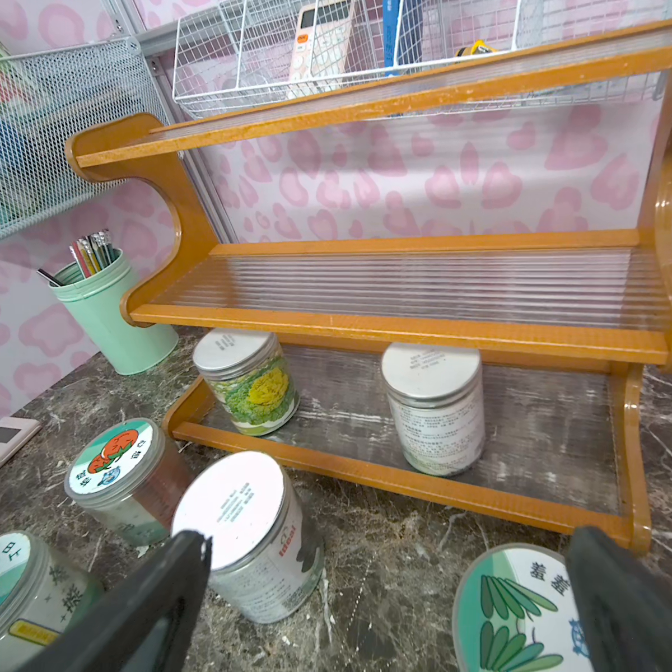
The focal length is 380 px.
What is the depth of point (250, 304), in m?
0.381
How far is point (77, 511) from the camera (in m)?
0.429
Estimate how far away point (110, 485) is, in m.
0.330
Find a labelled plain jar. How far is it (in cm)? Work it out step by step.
Pixel: (433, 376)
Edge pixels: (391, 411), (483, 405)
Apparent size = √((483 − 391)² + (411 − 405)²) = 92 px
Physical size ≈ 7.8 cm
Distance from the camera = focal length × physical size / apparent size = 380 × 7.8 / 92 = 32.2 cm
